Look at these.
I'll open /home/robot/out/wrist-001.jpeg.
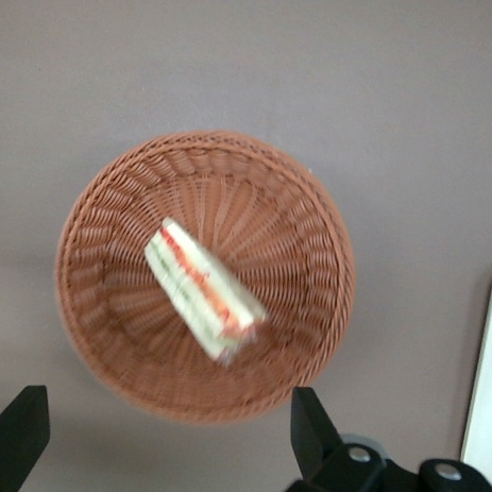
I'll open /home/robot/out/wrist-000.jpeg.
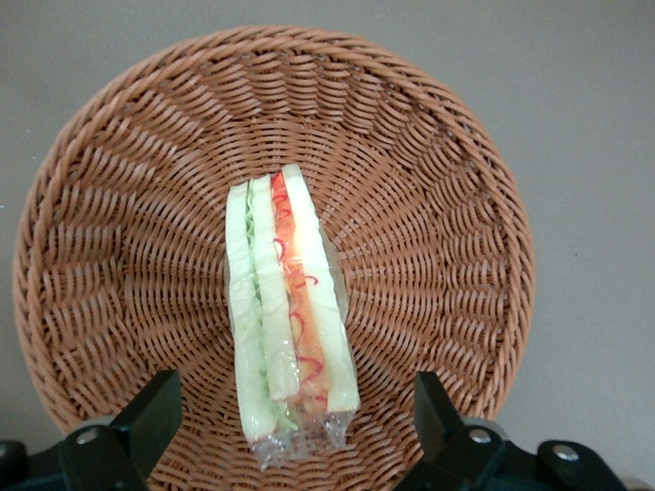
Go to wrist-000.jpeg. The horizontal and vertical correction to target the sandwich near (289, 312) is 0.6 cm left and 2.3 cm up.
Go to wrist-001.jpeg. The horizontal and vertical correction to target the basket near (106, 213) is 8.5 cm left and 5.7 cm up.
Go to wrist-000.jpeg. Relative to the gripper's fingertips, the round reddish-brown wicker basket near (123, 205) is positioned 11.9 cm left, 6.6 cm up and 10.0 cm forward.
